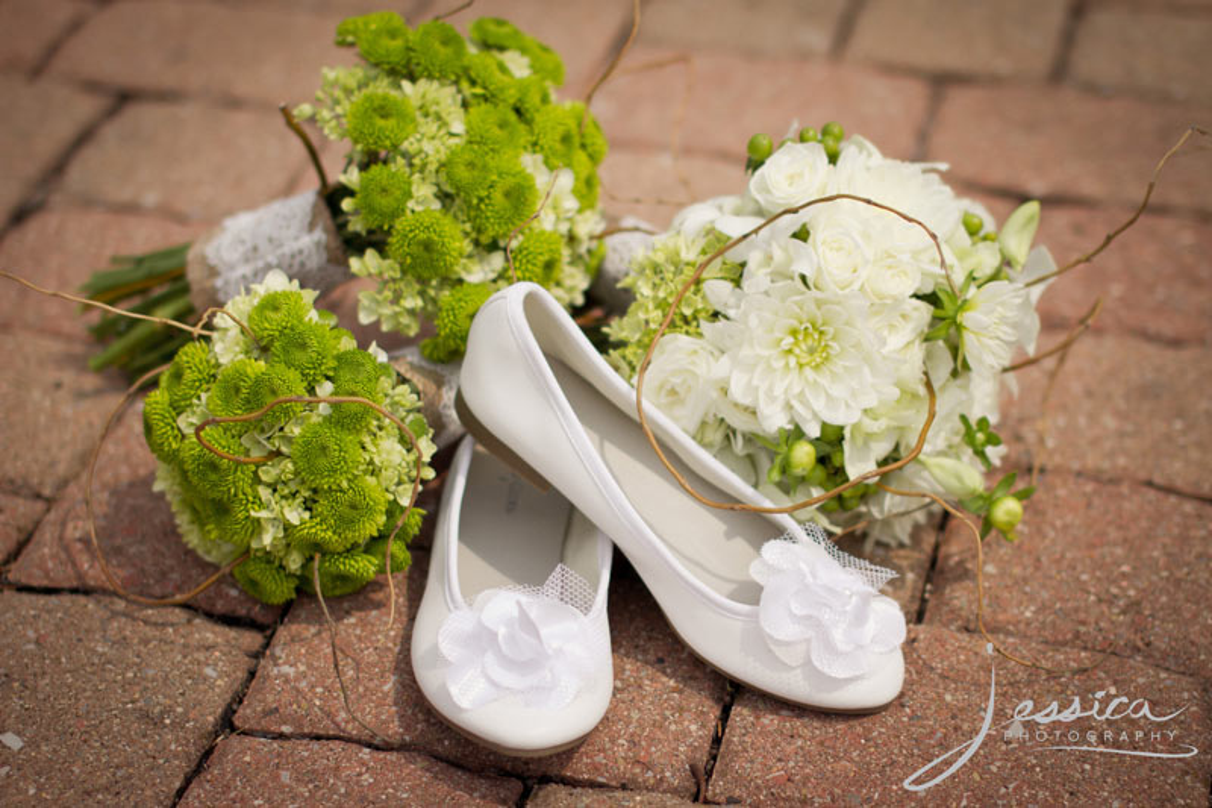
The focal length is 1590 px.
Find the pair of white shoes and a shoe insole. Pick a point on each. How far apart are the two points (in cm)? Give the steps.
Pair of white shoes: pixel (562, 552), depth ≈ 74.7 cm
Shoe insole: pixel (665, 497), depth ≈ 73.6 cm
Difference in the image plane ≈ 5.5 cm
Depth difference = 74.7 - 73.6 = 1.1 cm
Distance = sqrt(difference in the image plane^2 + depth difference^2) = sqrt(5.5^2 + 1.1^2) = 5.6 cm
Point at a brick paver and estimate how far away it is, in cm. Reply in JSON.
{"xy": [399, 711], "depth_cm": 69.7}
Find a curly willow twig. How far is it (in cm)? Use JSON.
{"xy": [674, 310], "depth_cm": 71.7}
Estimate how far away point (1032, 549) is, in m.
0.783
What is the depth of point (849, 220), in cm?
69.7
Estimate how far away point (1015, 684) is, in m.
0.713
